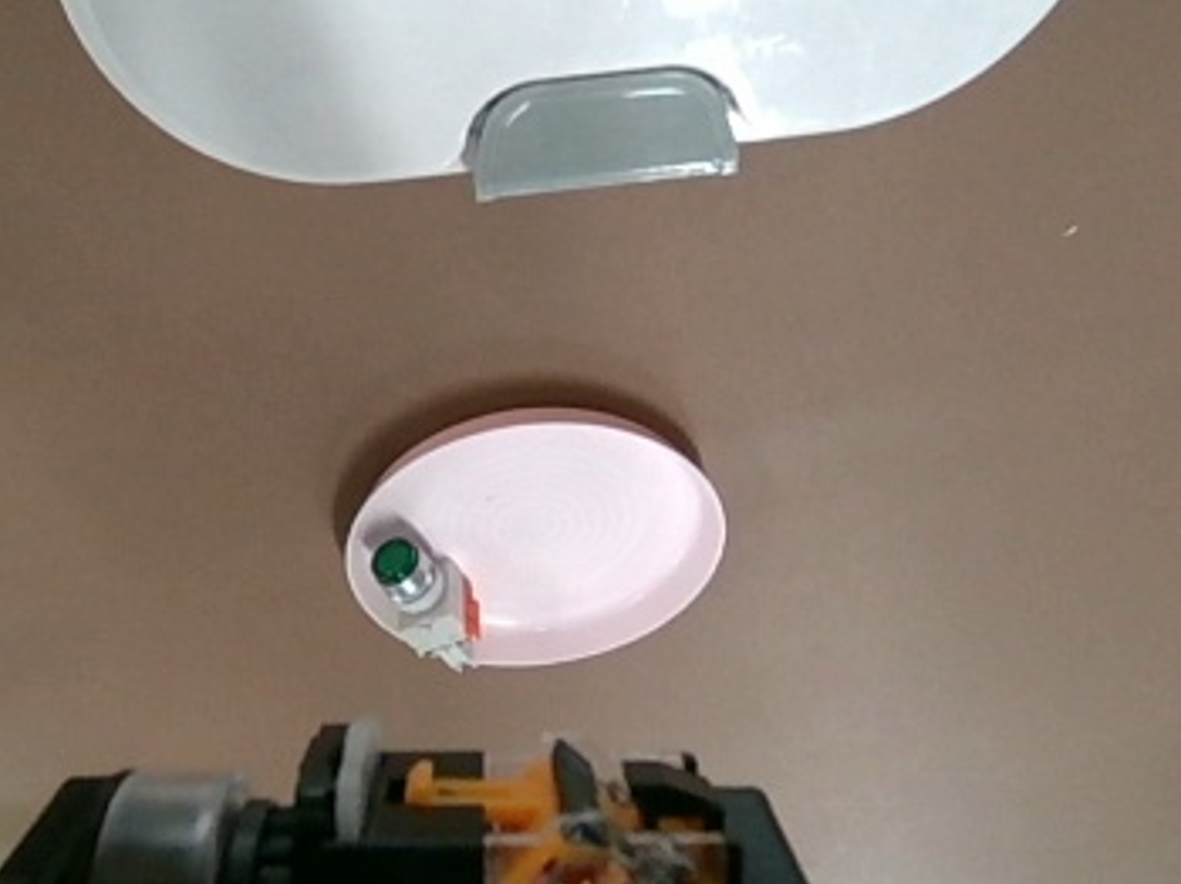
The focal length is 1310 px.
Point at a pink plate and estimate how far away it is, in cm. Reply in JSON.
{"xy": [588, 531], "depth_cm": 63.4}
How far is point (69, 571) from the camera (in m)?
0.64
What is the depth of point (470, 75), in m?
0.30
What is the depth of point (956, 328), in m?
0.58
